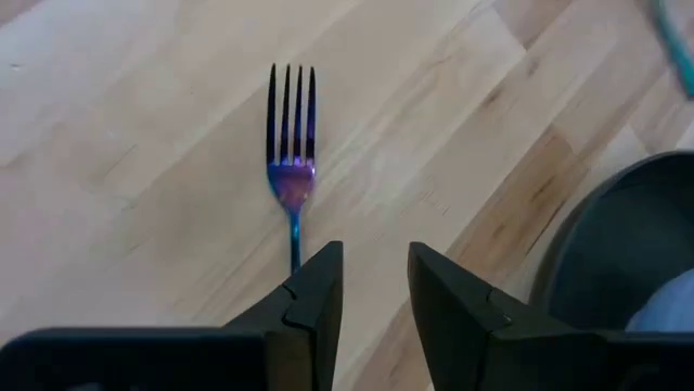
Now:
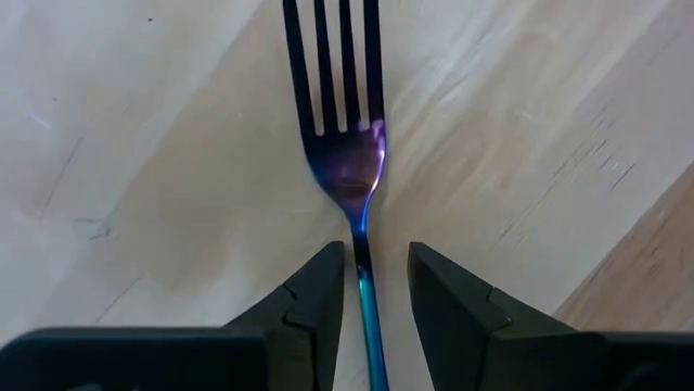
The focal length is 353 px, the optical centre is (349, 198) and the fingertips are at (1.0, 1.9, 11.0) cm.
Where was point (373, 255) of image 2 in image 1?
[300, 242]
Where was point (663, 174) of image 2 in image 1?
[464, 216]
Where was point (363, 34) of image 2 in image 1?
[307, 109]
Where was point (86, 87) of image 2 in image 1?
[144, 120]
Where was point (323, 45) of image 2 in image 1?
[285, 115]
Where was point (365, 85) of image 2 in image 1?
[305, 139]
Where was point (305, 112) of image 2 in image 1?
[270, 150]
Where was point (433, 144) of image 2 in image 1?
[339, 180]
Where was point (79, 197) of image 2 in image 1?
[120, 182]
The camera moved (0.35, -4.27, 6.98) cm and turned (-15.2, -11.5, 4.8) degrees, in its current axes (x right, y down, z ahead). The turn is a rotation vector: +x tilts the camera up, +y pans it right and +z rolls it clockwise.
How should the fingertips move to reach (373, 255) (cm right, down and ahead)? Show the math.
Match in image 1: (300, 242)
Lens distortion: small
With the camera's turn undone = (300, 242) rotated by (15.2, 11.5, -4.8) degrees = (371, 149)
Parallax in y = 149 - 255 = -106 px
Pixels from centre = 149 - 198 = -49 px
Depth = (focal length × move down - pixels from centre × move ahead) / parallax = (353 × (-4.27) - (-49) × 6.98) / (-106) = (-1507.31 - (-342.02)) / (-106) = -1165.29 / (-106) = 11.0 cm
Right of the camera = (x - centre x) × depth / focal length = (373 - 349) × 11.0 / 353 = 0.7 cm
Down from the camera = (y - centre y) × depth / focal length = (255 - 198) × 11.0 / 353 = 1.8 cm
Offset = (right, down, depth) - fingertips = (0.7, 1.8, 11.0) - (1.0, 1.9, 11.0) = (-0.3, -0.1, 0.0) cm
If I closed now, would that point be between the fingertips? yes
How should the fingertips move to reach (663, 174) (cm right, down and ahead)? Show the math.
Match in image 1: (464, 216)
Lens distortion: small
With the camera's turn undone = (464, 216) rotated by (15.2, 11.5, -4.8) degrees = (551, 104)
Parallax in x = 551 - 663 = -112 px
Pixels from centre = 551 - 349 = 202 px
Depth = (focal length × move right - pixels from centre × move ahead) / parallax = (353 × 0.35 - 202 × 6.98) / (-112) = (123.55 - 1409.96) / (-112) = -1286.41 / (-112) = 11.5 cm
Right of the camera ≈ 10.4 cm
Down from the camera ≈ -0.8 cm
Offset = (right, down, depth) - fingertips = (10.4, -0.8, 11.5) - (1.0, 1.9, 11.0) = (9.4, -2.7, 0.5) cm
If I closed now, would that point be between the fingertips? no
